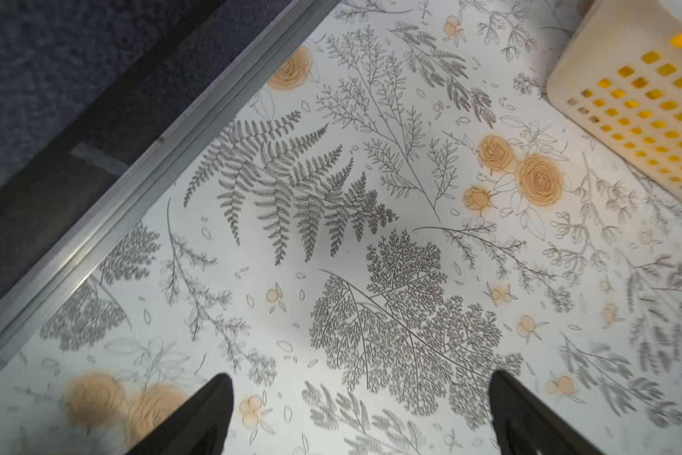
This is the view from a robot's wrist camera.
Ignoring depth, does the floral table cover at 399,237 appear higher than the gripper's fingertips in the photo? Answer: Yes.
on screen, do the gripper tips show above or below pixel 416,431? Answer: Above.
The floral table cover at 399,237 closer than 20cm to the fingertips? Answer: Yes.
